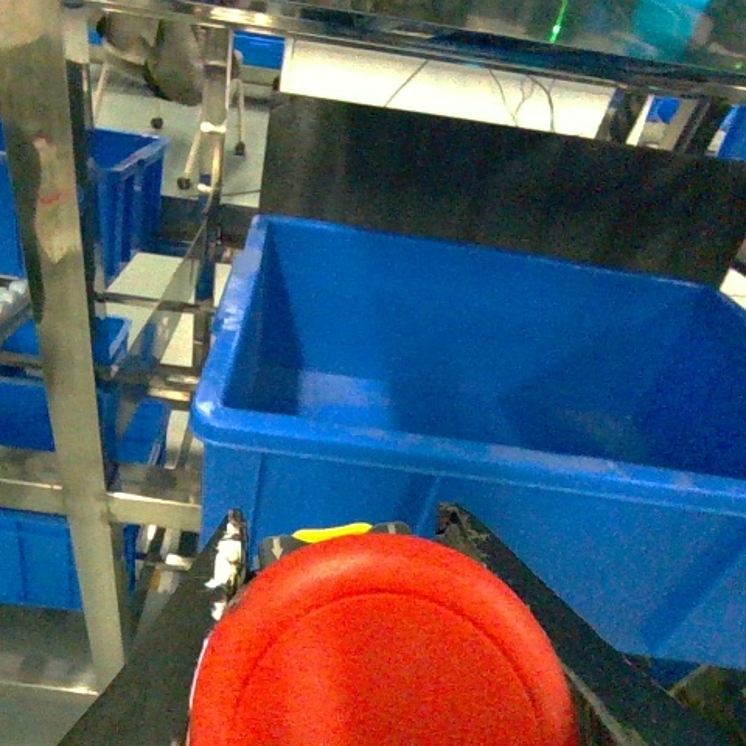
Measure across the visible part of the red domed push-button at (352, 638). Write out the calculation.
Real size ≈ 3.4 cm
Endpoints: (207, 638), (547, 638)
Apparent size = 547 − 207 = 340 px
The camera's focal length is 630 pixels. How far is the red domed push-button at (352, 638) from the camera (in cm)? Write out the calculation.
Depth = focal length × real size ÷ apparent size = 630 × 3.4 ÷ 340 = 6.3 cm
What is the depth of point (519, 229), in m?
0.606
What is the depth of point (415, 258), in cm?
60.6
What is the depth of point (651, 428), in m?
0.670
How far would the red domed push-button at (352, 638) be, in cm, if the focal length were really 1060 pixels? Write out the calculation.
Depth = focal length × real size ÷ apparent size = 1060 × 3.4 ÷ 340 = 10.6 cm
